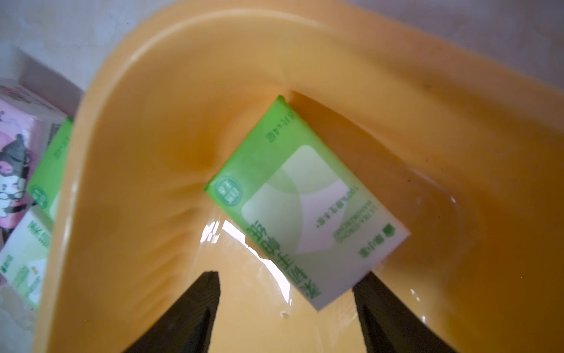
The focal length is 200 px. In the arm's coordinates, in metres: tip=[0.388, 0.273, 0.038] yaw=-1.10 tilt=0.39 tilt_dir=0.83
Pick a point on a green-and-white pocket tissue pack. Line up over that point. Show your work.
Green-and-white pocket tissue pack: pixel (300, 221)
Spot straight below the gripper: (289, 260)
Offset right in the image ~ 0.009 m
Offset up in the image ~ 0.035 m
Image right, in the arm's axes = (cos(yaw), sin(yaw)) = (cos(-1.10), sin(-1.10)) = (0.454, -0.891)
Image up, in the arm's axes = (-sin(yaw), cos(yaw)) = (0.891, 0.454)
Move = offset right * image right + offset up * image up = 0.009 * (0.454, -0.891) + 0.035 * (0.891, 0.454) = (0.035, 0.008) m
Target = tip + move = (0.388, 0.273) + (0.035, 0.008) = (0.423, 0.281) m
Length of the move = sqrt(0.035**2 + 0.008**2) = 0.036 m
Lined up to begin with (within 0.02 m)? 0.036 >= 0.02, so no
